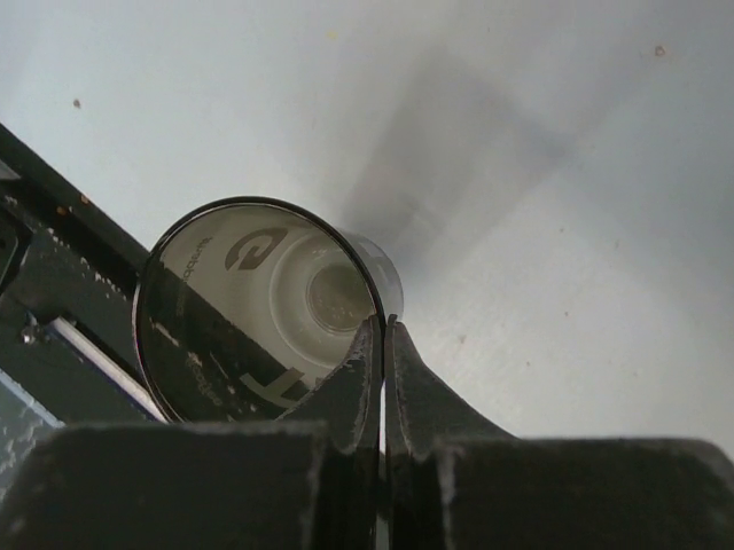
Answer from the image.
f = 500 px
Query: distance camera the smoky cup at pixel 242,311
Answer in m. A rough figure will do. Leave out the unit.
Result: 0.21
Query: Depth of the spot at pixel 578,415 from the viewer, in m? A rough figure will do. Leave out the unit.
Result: 0.26
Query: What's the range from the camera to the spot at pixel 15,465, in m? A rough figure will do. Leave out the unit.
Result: 0.38
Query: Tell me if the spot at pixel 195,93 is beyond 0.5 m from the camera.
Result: no
